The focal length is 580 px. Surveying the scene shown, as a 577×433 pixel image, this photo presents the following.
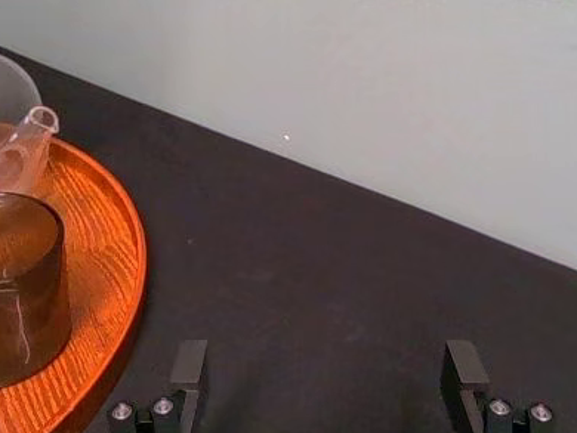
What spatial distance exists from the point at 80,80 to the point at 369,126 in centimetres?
28.4

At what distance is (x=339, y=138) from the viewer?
437mm

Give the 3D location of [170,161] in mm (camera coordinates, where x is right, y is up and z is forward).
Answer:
(-87, 41, 434)

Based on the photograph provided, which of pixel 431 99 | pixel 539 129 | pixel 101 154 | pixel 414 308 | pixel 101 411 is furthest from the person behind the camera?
pixel 101 154

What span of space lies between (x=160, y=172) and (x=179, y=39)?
0.123m

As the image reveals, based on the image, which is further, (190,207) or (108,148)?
(108,148)

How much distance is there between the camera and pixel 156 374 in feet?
0.901

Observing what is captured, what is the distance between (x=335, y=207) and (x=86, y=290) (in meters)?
0.178

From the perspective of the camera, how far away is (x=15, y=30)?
56.3 centimetres

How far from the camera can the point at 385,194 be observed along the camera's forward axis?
0.439 m

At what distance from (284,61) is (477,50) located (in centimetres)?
14.2

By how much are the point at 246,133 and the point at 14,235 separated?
0.773 feet

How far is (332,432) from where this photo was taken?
0.261 meters

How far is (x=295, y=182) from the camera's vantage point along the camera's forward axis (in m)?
0.432

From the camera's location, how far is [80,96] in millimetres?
508

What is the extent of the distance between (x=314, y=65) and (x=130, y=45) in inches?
7.01

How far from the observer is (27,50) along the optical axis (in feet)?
1.860

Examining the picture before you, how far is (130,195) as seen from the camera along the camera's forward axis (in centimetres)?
39.1

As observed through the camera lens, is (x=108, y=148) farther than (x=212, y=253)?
Yes

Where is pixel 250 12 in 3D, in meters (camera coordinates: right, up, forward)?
(-0.028, 0.152, 0.427)

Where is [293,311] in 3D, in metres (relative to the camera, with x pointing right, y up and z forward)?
(0.003, -0.051, 0.320)

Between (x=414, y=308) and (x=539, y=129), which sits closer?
(x=414, y=308)

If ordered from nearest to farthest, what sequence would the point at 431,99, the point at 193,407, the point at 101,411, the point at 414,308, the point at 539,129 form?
the point at 193,407 → the point at 101,411 → the point at 414,308 → the point at 539,129 → the point at 431,99
